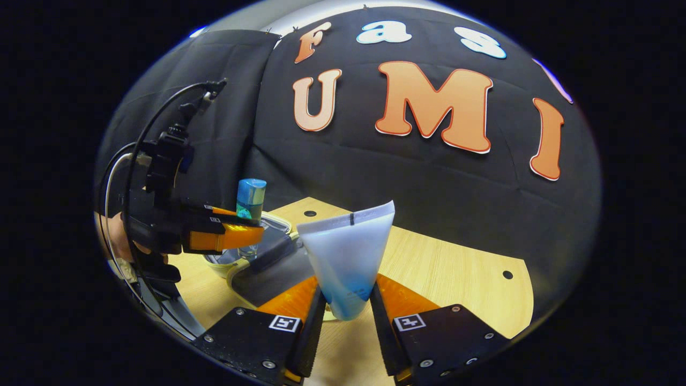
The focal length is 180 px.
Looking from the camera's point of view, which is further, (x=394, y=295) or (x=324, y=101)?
(x=324, y=101)

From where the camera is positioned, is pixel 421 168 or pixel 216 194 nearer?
pixel 421 168

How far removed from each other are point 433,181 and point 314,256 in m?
0.510

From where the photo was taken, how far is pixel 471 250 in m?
0.490

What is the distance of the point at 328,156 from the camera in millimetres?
673

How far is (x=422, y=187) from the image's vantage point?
1.707 feet

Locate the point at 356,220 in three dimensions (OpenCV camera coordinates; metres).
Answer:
(0.005, 0.011, 0.078)

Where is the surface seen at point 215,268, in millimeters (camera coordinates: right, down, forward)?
(-315, 192, 292)

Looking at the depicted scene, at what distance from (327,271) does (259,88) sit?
3.712 ft

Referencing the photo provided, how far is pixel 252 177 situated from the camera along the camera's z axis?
0.919 m

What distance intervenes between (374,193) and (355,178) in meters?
0.100

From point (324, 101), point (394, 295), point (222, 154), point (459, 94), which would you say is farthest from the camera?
point (222, 154)

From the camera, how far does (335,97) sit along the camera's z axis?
54.4cm

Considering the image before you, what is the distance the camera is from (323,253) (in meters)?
0.082

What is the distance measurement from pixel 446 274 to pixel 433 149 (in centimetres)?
42.7

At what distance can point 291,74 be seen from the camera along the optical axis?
2.004ft

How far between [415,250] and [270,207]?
880 millimetres

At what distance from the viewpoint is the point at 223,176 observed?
2.408 ft

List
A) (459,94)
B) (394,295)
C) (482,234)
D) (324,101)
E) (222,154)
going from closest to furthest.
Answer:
(394,295) → (459,94) → (482,234) → (324,101) → (222,154)

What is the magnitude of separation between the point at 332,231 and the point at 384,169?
52.8cm

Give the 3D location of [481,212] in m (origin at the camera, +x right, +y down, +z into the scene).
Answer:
(0.443, 0.051, 0.428)

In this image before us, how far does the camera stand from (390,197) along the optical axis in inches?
23.82

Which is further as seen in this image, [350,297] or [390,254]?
[390,254]
